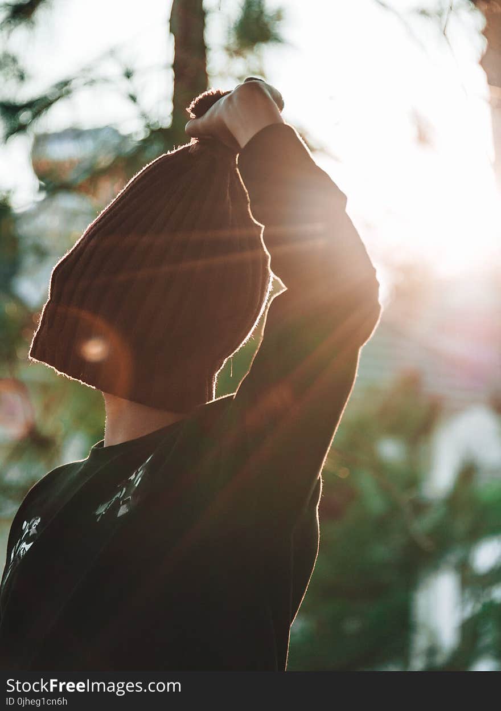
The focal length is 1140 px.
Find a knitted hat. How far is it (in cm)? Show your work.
Location: (160, 281)
Edges: (103, 389), (222, 94)
Apparent size = √((222 − 103)² + (389 − 94)²) = 318 px
True size ≈ 32.0 cm
Depth = focal length × true size / apparent size = 1140 × 32.0 / 318 = 114.7 cm
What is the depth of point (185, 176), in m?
1.16
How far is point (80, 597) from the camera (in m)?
1.06
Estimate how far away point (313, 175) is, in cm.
103.0
